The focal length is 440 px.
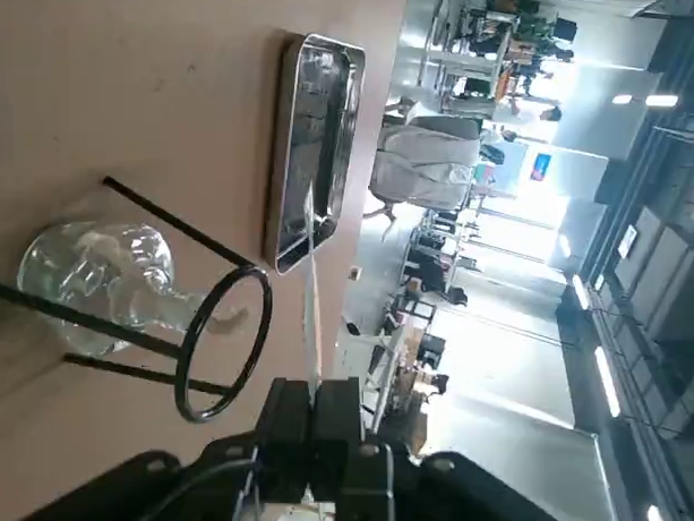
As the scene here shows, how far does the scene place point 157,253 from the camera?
0.259m

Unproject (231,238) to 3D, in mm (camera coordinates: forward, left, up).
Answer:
(431, 114, 22)

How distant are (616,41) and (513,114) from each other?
152.2cm

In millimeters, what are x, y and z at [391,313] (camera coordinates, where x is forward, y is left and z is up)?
(6623, -664, -795)

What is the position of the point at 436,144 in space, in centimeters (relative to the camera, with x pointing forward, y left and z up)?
(180.2, -36.7, 47.7)

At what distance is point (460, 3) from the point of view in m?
5.410

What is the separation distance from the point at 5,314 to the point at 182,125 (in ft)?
0.551

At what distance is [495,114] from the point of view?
6.101 meters

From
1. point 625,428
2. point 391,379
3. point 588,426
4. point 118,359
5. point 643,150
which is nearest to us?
point 118,359

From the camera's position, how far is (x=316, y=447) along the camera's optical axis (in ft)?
0.364

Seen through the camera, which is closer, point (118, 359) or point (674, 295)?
point (118, 359)

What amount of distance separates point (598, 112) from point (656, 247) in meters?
1.995

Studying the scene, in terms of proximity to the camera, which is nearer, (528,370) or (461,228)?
(528,370)

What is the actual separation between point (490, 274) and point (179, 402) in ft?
23.917

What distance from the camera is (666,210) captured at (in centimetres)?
544.9

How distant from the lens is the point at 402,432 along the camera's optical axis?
2919 millimetres

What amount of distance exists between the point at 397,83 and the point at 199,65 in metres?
3.982

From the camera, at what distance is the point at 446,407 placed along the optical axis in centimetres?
556.7

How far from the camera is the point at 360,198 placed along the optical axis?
0.837 meters

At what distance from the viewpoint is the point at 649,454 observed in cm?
421.5

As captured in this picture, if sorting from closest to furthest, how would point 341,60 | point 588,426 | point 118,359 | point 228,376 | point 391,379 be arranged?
1. point 118,359
2. point 228,376
3. point 341,60
4. point 391,379
5. point 588,426

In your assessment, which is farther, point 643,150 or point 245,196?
point 643,150

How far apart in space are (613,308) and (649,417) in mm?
1796
